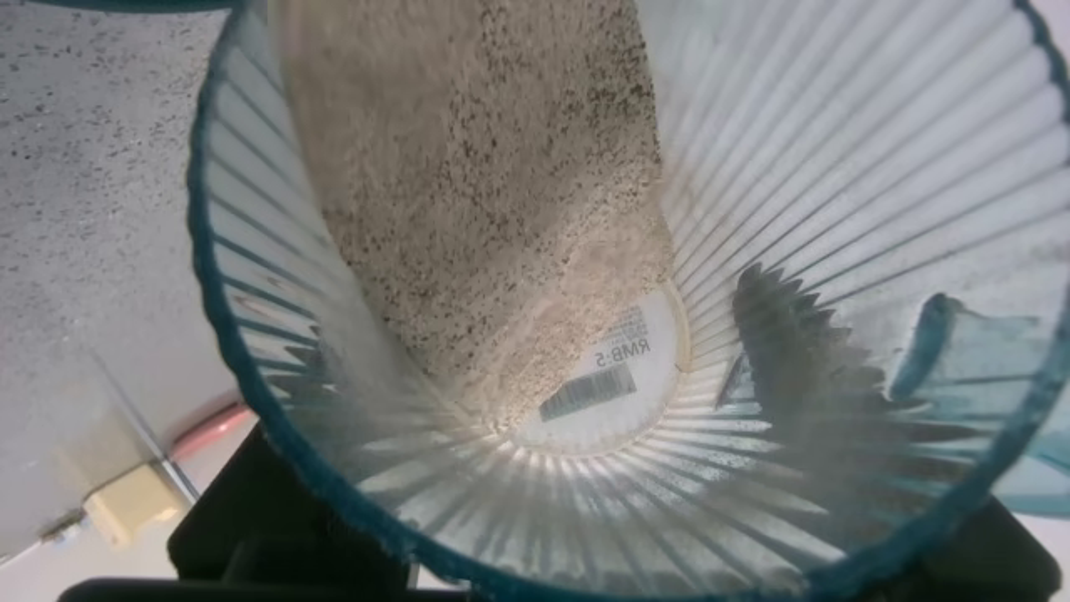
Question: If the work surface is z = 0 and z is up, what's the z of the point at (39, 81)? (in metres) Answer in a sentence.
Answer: Its height is 0.00 meters.

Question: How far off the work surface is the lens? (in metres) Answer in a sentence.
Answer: The camera is at 0.16 meters.

